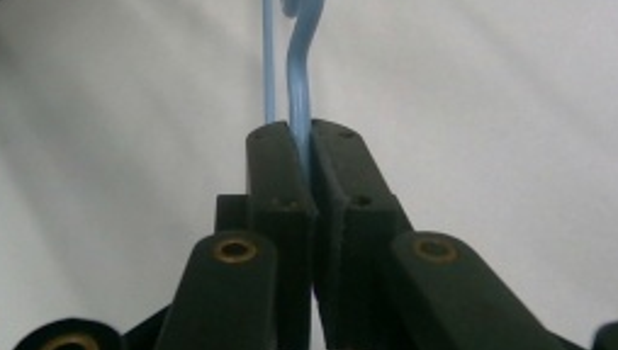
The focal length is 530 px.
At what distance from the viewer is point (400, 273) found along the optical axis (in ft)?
0.239

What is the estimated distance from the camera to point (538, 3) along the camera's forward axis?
0.225m

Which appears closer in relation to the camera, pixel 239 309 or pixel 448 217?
pixel 239 309

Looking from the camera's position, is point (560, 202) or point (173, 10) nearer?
point (560, 202)

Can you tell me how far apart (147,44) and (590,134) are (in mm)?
198

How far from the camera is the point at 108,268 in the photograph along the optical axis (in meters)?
0.223

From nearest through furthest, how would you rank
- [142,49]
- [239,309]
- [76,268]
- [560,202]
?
[239,309], [560,202], [76,268], [142,49]

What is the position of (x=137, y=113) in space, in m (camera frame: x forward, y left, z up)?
(0.246, 0.083, 0.030)

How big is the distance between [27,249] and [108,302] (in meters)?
0.052

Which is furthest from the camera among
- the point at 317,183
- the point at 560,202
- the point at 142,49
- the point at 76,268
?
the point at 142,49

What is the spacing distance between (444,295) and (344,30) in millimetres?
190

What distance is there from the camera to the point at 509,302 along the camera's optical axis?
0.067m

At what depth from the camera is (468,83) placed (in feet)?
0.719

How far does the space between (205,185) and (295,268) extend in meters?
0.151

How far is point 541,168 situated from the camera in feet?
0.667

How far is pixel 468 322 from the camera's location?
62mm

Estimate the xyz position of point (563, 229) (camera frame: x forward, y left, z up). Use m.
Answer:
(0.195, -0.087, -0.019)

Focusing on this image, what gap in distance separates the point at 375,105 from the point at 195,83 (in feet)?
0.279

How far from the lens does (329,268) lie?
0.280 ft

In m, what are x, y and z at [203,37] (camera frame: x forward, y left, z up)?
(0.253, 0.052, 0.068)

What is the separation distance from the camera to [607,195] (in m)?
0.196

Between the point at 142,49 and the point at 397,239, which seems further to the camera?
the point at 142,49

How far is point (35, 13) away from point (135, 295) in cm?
17.7
